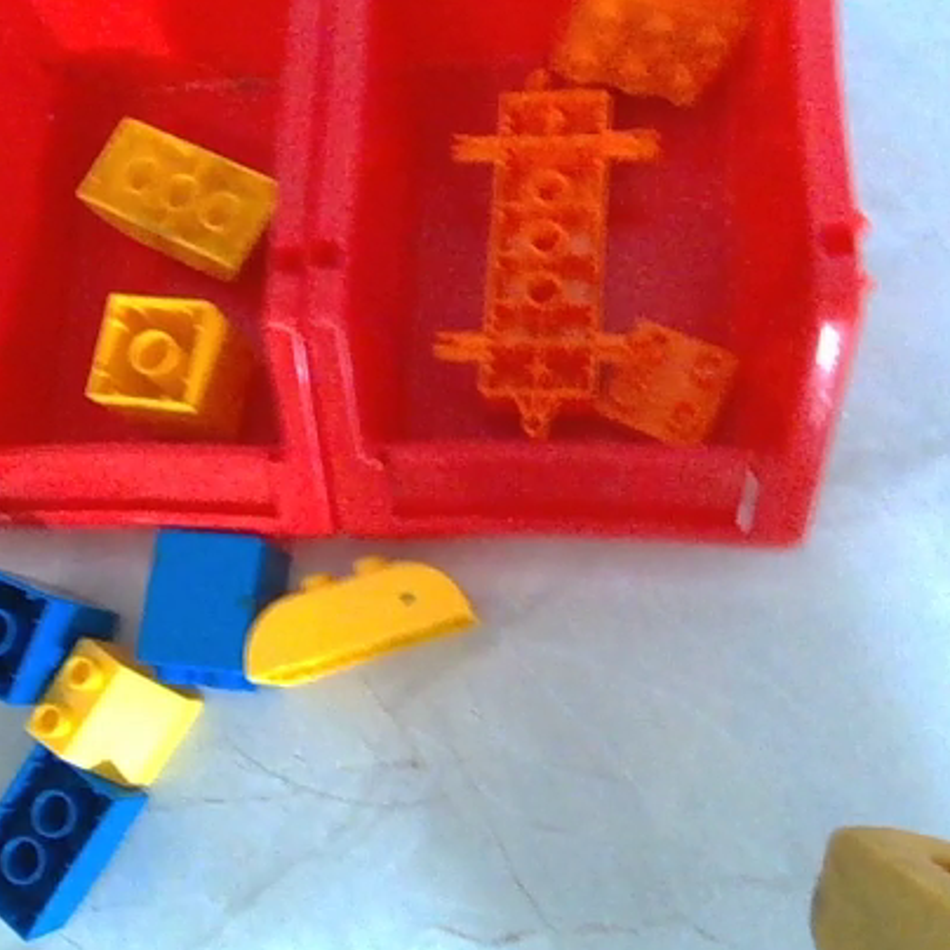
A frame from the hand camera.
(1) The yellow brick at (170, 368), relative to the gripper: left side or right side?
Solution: left
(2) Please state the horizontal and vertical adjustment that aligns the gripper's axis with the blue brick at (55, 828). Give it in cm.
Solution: 9.7 centimeters left, then 12.1 centimeters down
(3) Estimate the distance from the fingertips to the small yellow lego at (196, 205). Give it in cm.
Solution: approximately 25.1 centimeters
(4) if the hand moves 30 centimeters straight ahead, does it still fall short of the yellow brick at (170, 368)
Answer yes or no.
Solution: no
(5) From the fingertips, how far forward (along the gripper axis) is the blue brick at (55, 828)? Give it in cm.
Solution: approximately 13.4 centimeters
